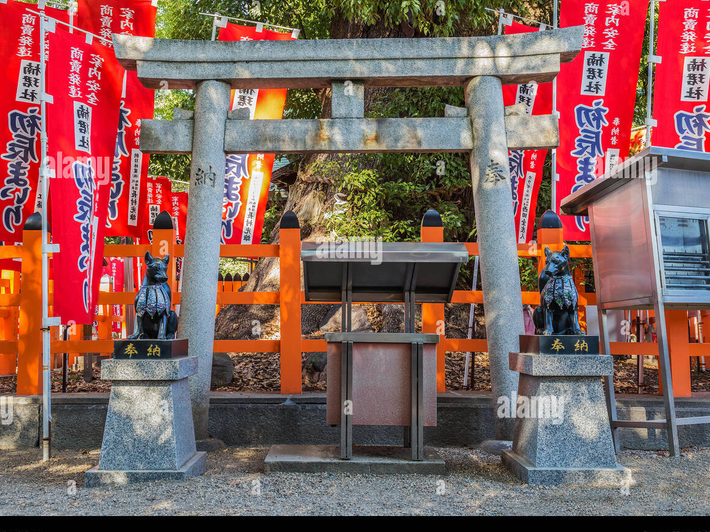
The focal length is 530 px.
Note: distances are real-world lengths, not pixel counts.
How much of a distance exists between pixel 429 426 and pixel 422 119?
3.13 meters

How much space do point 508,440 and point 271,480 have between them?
2394 millimetres

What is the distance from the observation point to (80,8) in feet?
23.8

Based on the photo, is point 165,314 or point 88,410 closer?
point 165,314

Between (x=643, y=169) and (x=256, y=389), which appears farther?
(x=256, y=389)

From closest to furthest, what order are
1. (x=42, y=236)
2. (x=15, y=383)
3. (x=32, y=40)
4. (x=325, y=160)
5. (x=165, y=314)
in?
(x=165, y=314)
(x=42, y=236)
(x=32, y=40)
(x=15, y=383)
(x=325, y=160)

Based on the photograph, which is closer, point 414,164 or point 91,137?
point 91,137

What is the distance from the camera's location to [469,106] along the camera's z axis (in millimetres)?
5675

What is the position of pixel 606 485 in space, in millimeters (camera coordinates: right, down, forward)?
(1896, 1654, 4019)

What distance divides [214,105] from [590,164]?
4383 millimetres

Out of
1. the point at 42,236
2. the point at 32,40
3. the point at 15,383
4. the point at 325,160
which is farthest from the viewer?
the point at 325,160

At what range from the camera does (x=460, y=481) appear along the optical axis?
4291mm

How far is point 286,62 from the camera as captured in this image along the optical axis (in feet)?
18.2

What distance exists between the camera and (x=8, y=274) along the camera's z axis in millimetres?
10230

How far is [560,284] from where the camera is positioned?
4.45 metres

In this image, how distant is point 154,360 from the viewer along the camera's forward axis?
167 inches

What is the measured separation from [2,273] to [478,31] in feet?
32.6

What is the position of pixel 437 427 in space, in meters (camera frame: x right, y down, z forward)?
(0.89, 1.73, 5.68)

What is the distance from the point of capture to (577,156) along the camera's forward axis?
6.45 meters

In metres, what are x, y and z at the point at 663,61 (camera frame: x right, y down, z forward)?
(3.87, -2.57, 6.81)

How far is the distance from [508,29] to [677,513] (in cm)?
582

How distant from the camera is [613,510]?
3.56m

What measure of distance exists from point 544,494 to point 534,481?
0.20m
